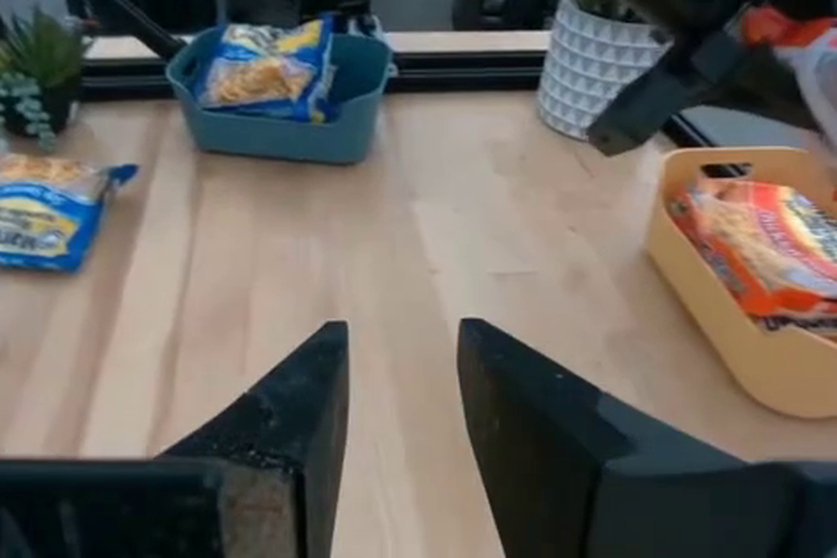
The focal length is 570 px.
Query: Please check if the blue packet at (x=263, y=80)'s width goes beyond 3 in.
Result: yep
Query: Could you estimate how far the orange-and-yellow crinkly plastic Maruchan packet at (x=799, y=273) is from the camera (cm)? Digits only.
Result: 34.4
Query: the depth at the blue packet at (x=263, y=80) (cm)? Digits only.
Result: 50.4
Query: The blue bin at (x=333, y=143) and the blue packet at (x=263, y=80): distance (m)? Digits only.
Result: 0.084
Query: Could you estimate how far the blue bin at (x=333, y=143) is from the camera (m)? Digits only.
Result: 0.523
